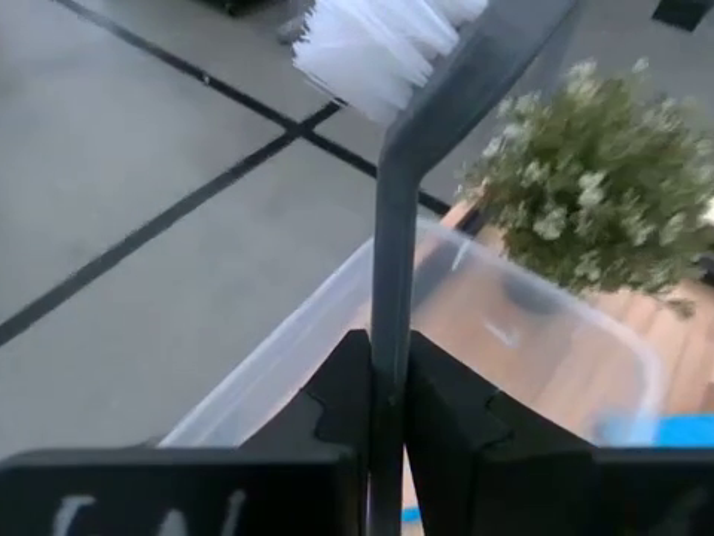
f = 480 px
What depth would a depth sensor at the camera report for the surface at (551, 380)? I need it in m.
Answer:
0.43
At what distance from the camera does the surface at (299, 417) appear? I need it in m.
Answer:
0.07
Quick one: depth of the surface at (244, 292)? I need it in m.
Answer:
1.49
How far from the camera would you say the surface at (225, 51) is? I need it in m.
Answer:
2.39
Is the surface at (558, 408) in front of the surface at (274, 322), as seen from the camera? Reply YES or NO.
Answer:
YES
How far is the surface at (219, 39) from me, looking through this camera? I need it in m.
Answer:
2.46
